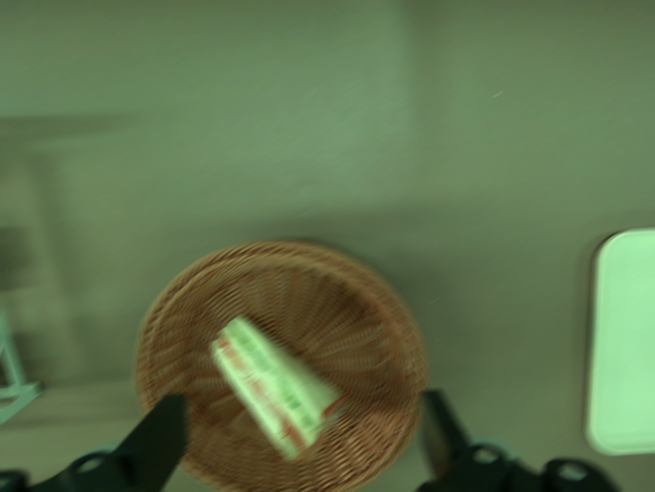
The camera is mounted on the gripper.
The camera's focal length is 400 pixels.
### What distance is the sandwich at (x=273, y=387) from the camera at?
about 363 mm

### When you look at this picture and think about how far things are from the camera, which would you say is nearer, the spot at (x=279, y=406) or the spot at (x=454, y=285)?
the spot at (x=279, y=406)

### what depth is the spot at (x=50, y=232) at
about 434 mm

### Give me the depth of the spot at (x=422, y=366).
about 395 mm

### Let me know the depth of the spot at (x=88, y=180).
about 422 mm

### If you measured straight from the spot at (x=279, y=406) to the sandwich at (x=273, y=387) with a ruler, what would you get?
about 18 mm

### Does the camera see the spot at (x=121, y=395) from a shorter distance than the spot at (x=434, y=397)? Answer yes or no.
no

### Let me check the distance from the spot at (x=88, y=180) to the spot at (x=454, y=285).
about 413 mm

